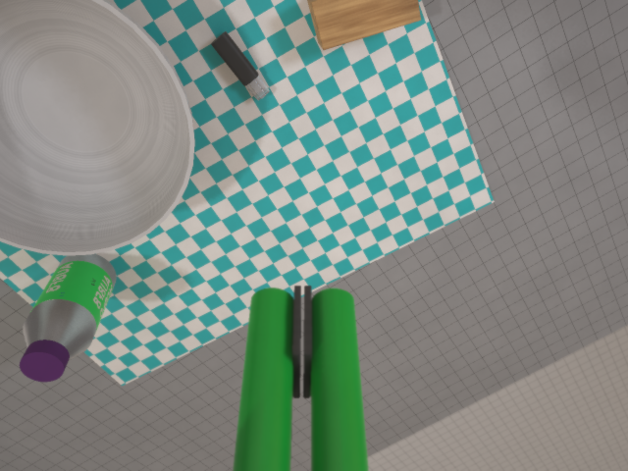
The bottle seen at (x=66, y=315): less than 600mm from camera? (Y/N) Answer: Y
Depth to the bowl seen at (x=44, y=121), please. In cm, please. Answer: 38cm from the camera.
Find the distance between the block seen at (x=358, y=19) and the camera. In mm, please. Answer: It's about 345mm away.
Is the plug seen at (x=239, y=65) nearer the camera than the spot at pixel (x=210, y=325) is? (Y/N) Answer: Y
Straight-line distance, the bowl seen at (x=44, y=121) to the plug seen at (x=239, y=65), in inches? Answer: About 6in, straight-line.
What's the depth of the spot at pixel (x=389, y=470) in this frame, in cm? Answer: Depth: 216cm.
